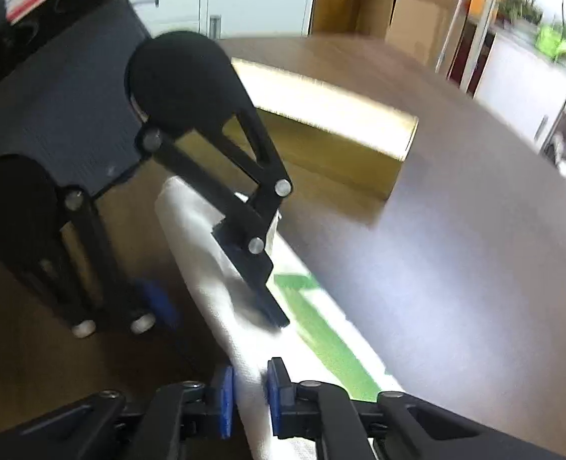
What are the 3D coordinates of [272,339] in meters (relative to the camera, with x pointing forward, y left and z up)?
(0.173, 0.005, -0.051)

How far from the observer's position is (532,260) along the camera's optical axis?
32.1cm

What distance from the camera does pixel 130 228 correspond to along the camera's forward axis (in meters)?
0.27

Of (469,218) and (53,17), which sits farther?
(469,218)

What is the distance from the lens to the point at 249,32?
53.24 inches

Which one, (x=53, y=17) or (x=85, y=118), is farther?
(x=85, y=118)

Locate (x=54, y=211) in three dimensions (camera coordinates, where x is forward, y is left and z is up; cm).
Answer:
(13.5, 9.3, 1.0)

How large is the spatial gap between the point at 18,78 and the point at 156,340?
0.533 feet

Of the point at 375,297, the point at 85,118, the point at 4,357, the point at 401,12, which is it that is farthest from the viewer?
the point at 401,12

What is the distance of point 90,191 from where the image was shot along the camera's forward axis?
14.1 cm

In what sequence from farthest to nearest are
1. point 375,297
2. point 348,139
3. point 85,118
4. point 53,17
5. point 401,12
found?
point 401,12, point 348,139, point 375,297, point 85,118, point 53,17

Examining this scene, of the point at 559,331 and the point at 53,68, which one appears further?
the point at 559,331

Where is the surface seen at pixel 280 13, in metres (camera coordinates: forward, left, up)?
(1.336, -0.006, 0.875)

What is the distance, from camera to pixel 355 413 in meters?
0.08

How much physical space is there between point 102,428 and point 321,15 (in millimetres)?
2142

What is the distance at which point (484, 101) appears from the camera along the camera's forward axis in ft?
5.13

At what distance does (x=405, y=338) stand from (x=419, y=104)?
1.375 ft

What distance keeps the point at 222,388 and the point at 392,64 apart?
71.4 centimetres

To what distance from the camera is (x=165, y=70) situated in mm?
136

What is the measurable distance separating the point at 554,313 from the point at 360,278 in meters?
0.20

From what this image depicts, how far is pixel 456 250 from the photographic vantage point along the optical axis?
308 millimetres

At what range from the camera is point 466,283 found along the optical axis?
281mm

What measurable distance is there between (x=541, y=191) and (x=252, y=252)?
1.495 feet
